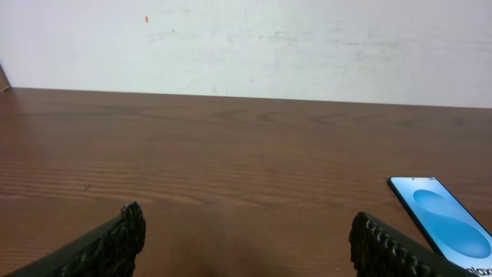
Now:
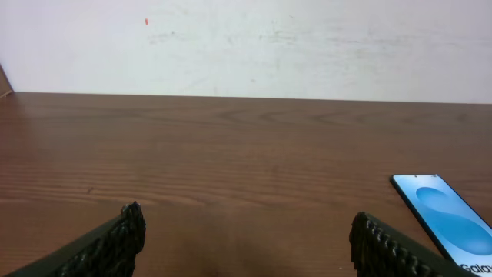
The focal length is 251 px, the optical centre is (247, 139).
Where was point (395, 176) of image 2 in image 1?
[393, 178]
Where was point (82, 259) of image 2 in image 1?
on the gripper
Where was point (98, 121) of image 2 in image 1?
[97, 119]
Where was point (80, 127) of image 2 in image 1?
[78, 124]
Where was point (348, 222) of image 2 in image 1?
[347, 222]
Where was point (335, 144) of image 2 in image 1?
[333, 145]
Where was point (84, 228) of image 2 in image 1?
[81, 226]
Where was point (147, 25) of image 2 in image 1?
[147, 22]
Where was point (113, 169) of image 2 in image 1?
[111, 167]
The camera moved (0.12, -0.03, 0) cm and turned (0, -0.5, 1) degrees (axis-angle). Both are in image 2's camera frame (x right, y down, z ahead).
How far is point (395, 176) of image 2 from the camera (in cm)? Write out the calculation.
Same point in image 1: (393, 178)
Lens distortion: small
With the camera's turn undone = (393, 178) rotated by (0, 0.5, -1) degrees = (397, 176)
Shift in x = 397 − 395 = 2 px, too small to triangulate
Depth by eye ≈ 36.5 cm
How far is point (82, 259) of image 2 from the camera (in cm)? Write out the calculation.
Same point in image 1: it moves with the camera, so can't triangulate
Depth by eye ≈ 6.4 cm
